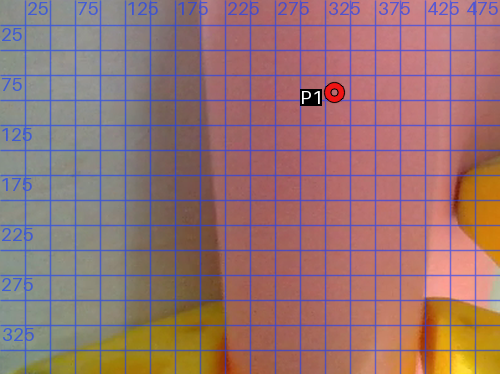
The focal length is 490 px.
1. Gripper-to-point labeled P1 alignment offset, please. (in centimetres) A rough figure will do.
right: 0 centimetres, then up: 5 centimetres
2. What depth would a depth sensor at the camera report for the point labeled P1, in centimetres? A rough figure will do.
6 centimetres
